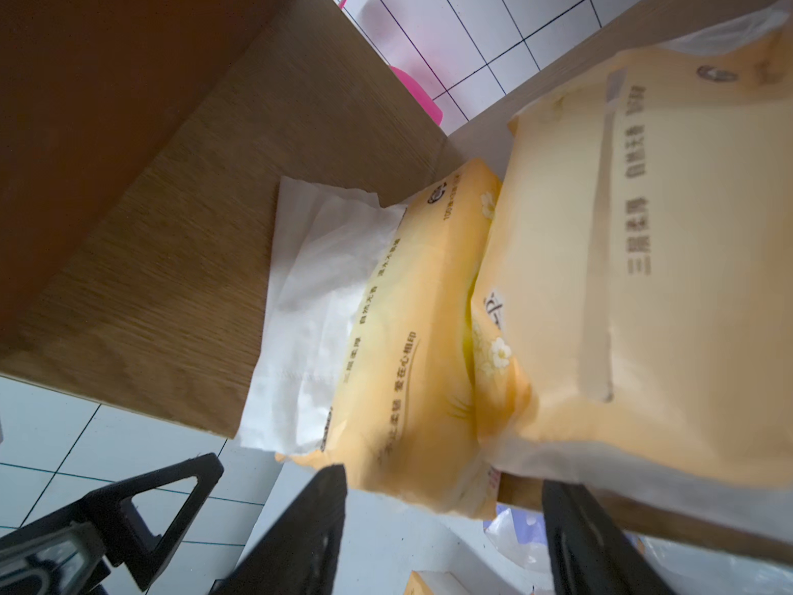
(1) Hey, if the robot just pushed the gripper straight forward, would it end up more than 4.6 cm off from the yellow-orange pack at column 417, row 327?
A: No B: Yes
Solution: A
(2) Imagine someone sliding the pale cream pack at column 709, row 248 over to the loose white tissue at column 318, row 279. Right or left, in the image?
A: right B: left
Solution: B
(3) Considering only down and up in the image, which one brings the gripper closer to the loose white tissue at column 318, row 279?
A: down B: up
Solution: B
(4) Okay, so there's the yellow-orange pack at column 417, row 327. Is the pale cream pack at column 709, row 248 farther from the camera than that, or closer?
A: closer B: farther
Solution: A
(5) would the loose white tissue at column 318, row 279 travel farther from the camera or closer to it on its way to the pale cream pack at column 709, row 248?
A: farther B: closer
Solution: B
